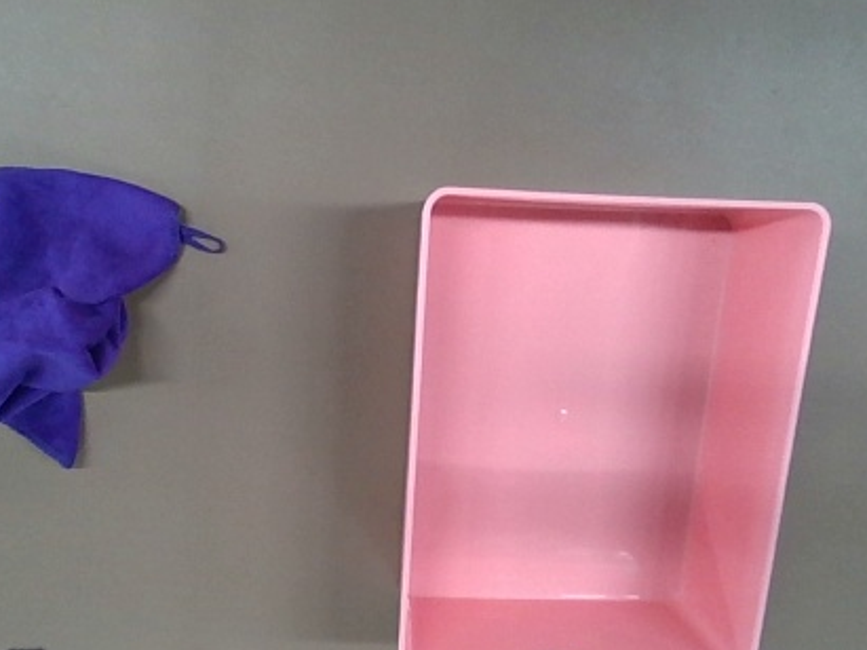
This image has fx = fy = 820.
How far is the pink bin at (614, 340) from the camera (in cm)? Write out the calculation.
True span ≈ 25.0 cm
Edge pixels: (412, 432), (789, 452)
Span in pixels = √((789 − 412)² + (452 − 432)²) = 378 px
Depth = focal length × true span ÷ span in pixels = 820 × 25.0 ÷ 378 = 54.2 cm
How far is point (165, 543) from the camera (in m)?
0.621
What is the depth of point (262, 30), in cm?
53.7
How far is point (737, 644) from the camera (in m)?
0.558
